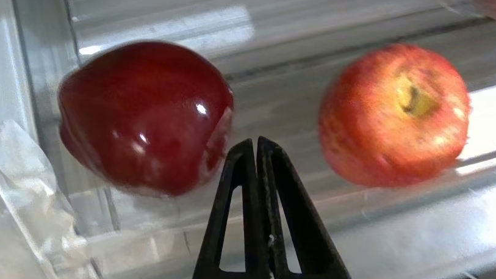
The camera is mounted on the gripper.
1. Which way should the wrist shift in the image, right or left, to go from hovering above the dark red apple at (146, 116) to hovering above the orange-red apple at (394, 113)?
right
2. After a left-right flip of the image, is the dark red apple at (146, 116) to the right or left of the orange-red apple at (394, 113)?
right
